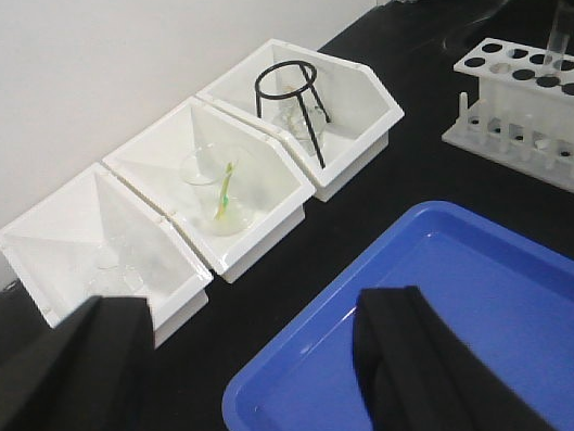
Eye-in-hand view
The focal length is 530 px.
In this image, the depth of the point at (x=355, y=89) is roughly 71.1 centimetres.
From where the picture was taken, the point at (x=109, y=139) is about 75.5 centimetres away.
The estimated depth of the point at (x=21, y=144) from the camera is 67.3 centimetres.
